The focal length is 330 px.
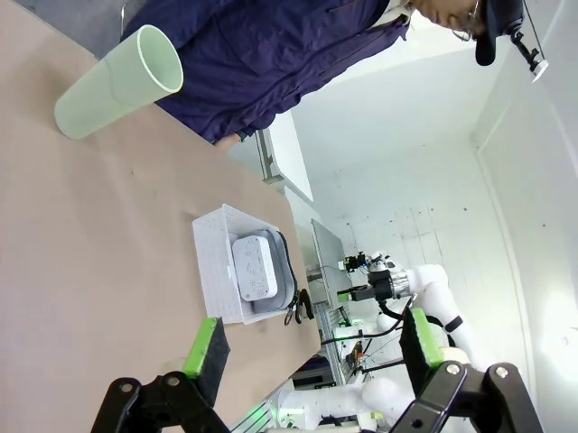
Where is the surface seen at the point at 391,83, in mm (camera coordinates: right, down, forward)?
(806, -1090, 2340)

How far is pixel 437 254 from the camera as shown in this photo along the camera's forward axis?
3.26 metres

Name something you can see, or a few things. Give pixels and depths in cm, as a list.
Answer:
- cup [113,83]: 28.8 cm

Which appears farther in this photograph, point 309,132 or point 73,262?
point 309,132

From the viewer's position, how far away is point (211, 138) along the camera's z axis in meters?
0.78

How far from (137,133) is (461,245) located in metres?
3.45

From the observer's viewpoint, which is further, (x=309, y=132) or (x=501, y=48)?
(x=309, y=132)

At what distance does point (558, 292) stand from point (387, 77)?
2347mm

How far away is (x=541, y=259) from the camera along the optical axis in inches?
92.63

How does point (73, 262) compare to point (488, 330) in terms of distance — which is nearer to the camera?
point (73, 262)

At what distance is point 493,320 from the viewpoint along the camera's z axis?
2.90 m

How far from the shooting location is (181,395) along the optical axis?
102mm

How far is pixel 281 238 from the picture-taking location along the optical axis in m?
0.75

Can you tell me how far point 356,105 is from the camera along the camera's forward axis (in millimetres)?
2607

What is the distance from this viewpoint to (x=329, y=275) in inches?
78.45

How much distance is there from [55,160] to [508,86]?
3.06 meters

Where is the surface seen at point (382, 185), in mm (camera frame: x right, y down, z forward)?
(1053, -409, 3585)

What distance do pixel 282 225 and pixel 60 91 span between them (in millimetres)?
847
